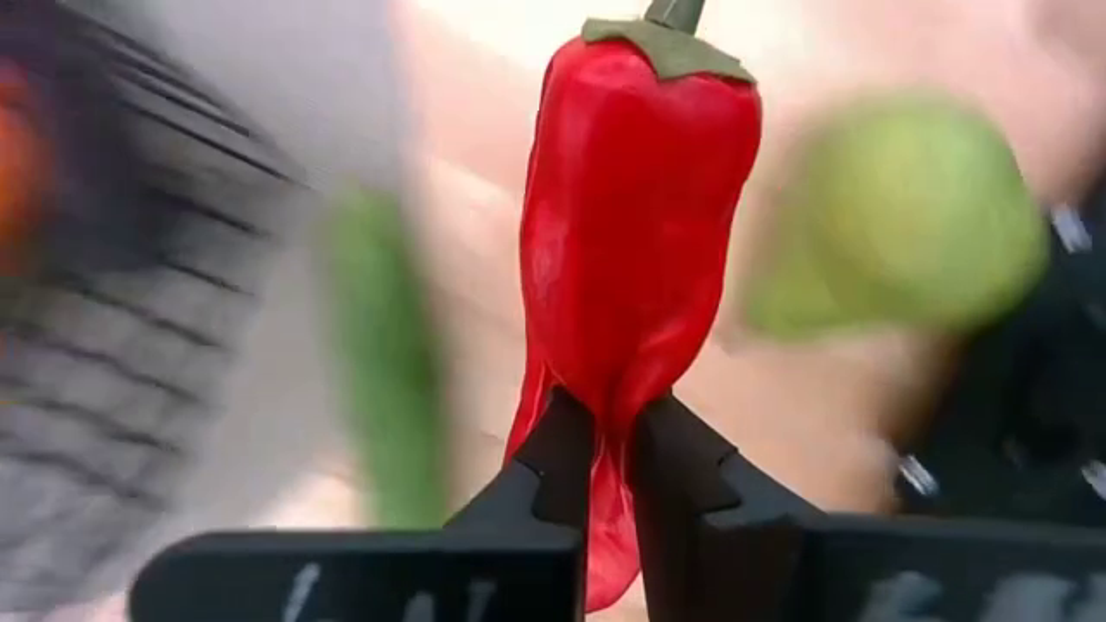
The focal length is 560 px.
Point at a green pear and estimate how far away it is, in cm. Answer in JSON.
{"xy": [899, 218], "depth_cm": 16.1}
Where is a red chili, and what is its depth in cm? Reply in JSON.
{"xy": [640, 225], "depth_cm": 8.4}
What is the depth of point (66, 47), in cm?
21.8
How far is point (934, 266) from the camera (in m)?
0.165
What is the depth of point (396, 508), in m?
0.208
